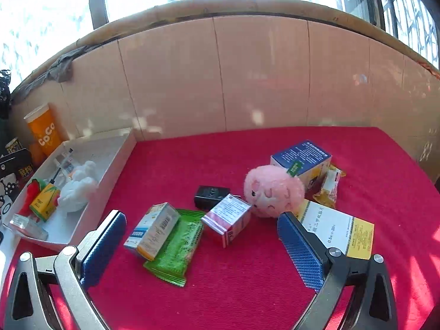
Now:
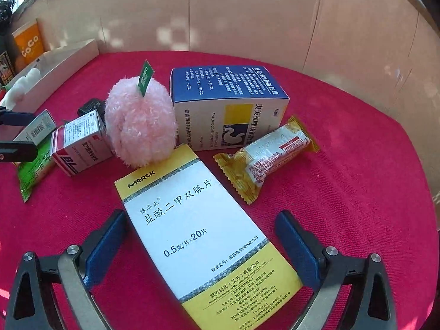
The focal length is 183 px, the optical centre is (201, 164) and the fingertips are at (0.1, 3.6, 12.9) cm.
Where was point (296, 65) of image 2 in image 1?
[302, 121]
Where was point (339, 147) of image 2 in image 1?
[350, 166]
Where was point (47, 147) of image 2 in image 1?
[181, 234]
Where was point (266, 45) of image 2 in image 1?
[280, 111]
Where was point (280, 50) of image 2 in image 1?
[290, 113]
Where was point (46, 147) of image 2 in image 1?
[178, 234]
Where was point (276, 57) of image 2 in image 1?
[289, 120]
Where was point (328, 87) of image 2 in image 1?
[327, 129]
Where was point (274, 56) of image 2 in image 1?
[287, 119]
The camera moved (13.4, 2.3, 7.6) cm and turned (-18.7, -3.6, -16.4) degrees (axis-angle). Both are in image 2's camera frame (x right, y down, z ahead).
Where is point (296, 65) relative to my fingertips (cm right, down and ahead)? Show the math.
Same point in image 1: (302, 121)
Lens distortion: too large to triangulate
Depth by eye ≈ 23.1 cm
Right of the camera ≈ 15.2 cm
Down from the camera ≈ -15.7 cm
From the fingertips = (right, down, depth) - fingertips = (15.2, -15.7, 23.1) - (0.1, 3.6, 12.9) = (15.1, -19.3, 10.2) cm
If I closed now, would that point be between the fingertips? no
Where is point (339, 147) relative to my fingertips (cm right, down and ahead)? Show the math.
Same point in image 1: (350, 166)
Lens distortion: too large to triangulate
Depth by eye ≈ 14.5 cm
Right of the camera ≈ 14.0 cm
Down from the camera ≈ -1.7 cm
From the fingertips = (right, down, depth) - fingertips = (14.0, -1.7, 14.5) - (0.1, 3.6, 12.9) = (13.9, -5.3, 1.6) cm
If I closed now, would that point be between the fingertips? no
